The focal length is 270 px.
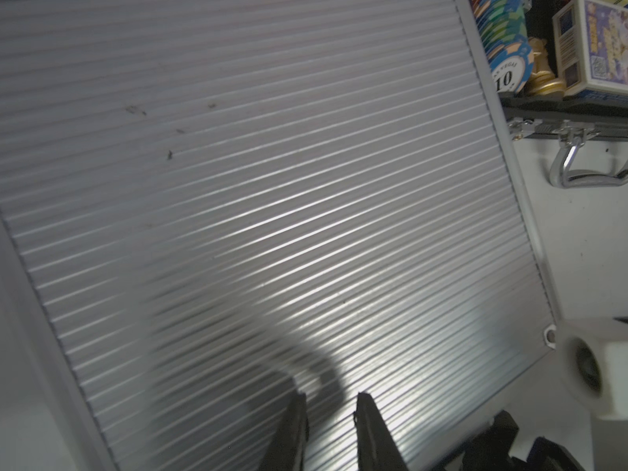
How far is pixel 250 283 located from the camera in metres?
0.098

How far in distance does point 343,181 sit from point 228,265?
0.055 meters

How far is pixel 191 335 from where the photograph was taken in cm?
9.0

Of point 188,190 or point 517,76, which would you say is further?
point 517,76

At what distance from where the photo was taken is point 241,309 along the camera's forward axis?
9.6 cm

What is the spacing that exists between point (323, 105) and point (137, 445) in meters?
0.132

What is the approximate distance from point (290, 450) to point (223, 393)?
4.0cm

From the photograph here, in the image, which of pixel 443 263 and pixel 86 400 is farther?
pixel 443 263

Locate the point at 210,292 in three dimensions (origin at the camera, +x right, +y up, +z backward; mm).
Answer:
(-37, -19, -92)

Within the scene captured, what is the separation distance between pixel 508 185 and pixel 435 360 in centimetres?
9.1

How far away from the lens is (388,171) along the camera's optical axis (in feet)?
0.384

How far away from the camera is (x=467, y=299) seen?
0.412 ft

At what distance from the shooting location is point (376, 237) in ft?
0.370

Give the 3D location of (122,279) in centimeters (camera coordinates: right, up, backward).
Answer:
(-6.3, -1.4, -8.4)

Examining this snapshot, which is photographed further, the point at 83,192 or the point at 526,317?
the point at 526,317

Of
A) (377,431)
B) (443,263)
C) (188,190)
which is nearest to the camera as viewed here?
(377,431)

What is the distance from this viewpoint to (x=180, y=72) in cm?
9.1

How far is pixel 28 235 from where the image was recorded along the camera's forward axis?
77 millimetres

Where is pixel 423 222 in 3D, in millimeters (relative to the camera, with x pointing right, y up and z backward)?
(49, 5, -121)

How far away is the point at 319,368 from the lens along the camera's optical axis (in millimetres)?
106

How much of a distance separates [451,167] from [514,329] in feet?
0.267

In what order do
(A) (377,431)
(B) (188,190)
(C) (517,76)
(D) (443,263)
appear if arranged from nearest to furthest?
(A) (377,431), (B) (188,190), (D) (443,263), (C) (517,76)
